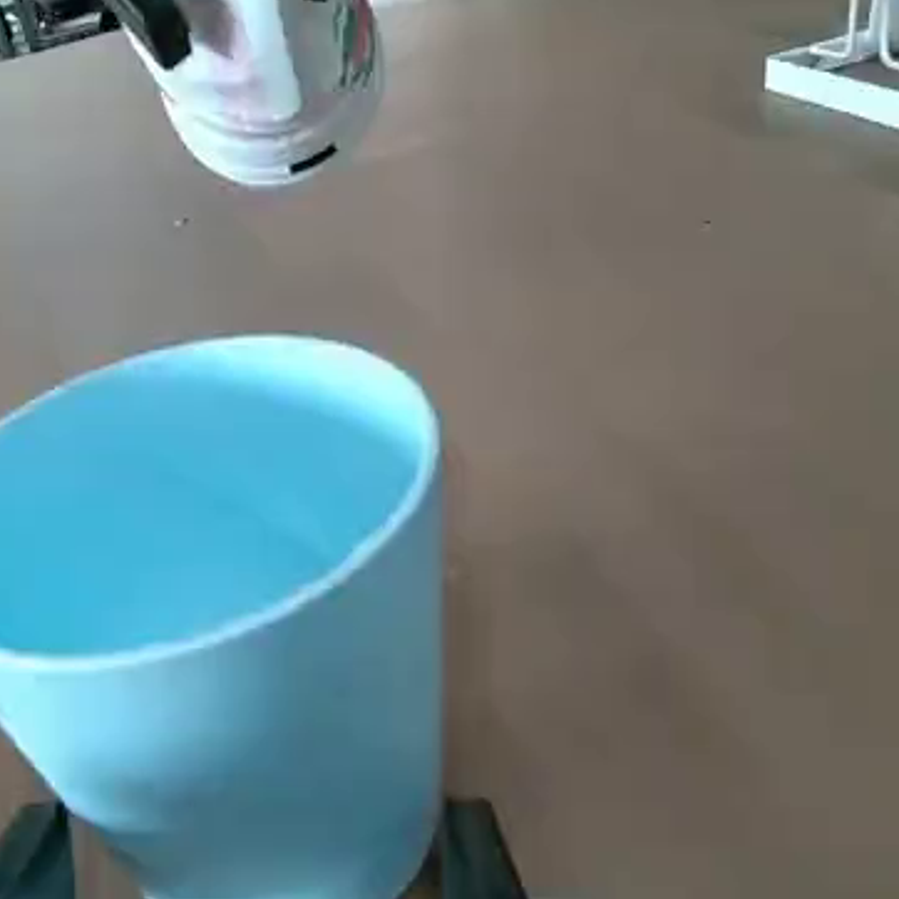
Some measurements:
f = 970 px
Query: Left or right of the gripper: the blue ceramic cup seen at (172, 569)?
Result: left
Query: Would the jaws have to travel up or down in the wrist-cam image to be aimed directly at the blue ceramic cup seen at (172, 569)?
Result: up
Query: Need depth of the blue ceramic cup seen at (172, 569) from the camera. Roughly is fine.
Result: 171 millimetres
